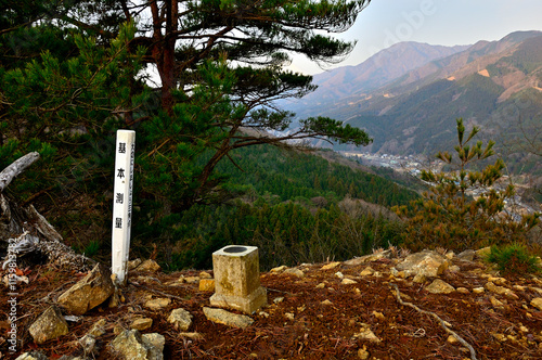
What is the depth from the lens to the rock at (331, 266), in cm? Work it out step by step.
Opposite edges: (321, 267), (340, 264)
Real size parallel to the image plane ~ 23.3 cm
Apparent size = sqrt((340 - 321)**2 + (267 - 264)**2) = 19 px
Focal length ~ 280 px
Distance from the camera = focal length * real size / apparent size = 280 * 23.3 / 19 = 343.4 cm
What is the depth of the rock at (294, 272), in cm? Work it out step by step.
Opposite edges: (284, 270), (304, 276)
Real size parallel to the image plane ~ 22.3 cm
Apparent size = sqrt((304 - 284)**2 + (276 - 270)**2) = 21 px
Distance from the camera = focal length * real size / apparent size = 280 * 22.3 / 21 = 297.3 cm
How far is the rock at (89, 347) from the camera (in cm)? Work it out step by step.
Opposite edges: (88, 335), (88, 358)
Real size parallel to the image plane ~ 12.6 cm
Apparent size = 358 - 335 = 23 px
Distance from the camera = focal length * real size / apparent size = 280 * 12.6 / 23 = 153.4 cm
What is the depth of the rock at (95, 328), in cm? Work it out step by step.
Opposite edges: (87, 335), (105, 319)
Real size parallel to the image plane ~ 14.3 cm
Apparent size = sqrt((105 - 87)**2 + (335 - 319)**2) = 24 px
Distance from the camera = focal length * real size / apparent size = 280 * 14.3 / 24 = 166.8 cm
